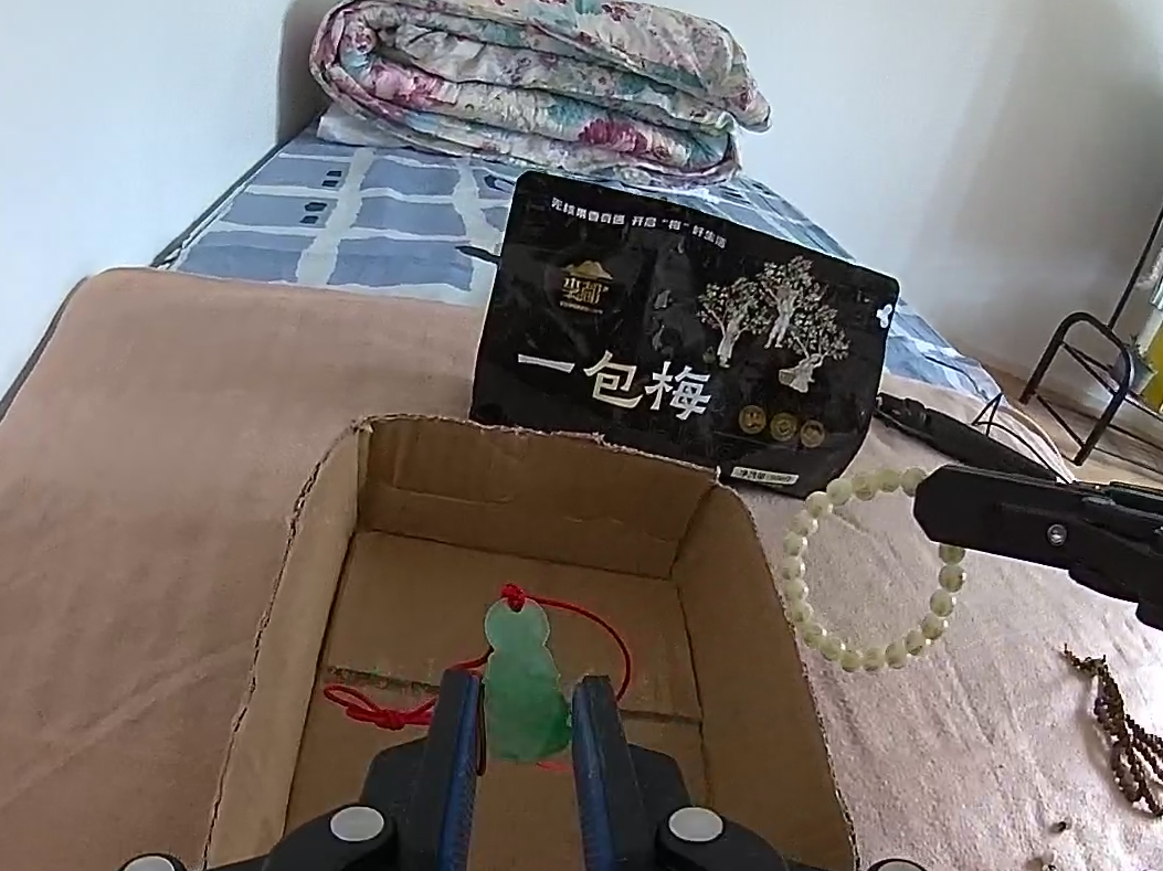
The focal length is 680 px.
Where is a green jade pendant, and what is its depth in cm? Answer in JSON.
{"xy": [520, 703], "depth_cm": 11.8}
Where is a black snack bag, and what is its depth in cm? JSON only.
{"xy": [649, 325], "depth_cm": 35.0}
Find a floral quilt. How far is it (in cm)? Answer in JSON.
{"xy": [532, 71], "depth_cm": 88.5}
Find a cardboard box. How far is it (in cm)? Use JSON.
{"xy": [416, 514], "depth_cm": 30.0}
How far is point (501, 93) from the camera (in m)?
0.901
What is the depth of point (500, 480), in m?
0.294
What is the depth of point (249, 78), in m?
0.675
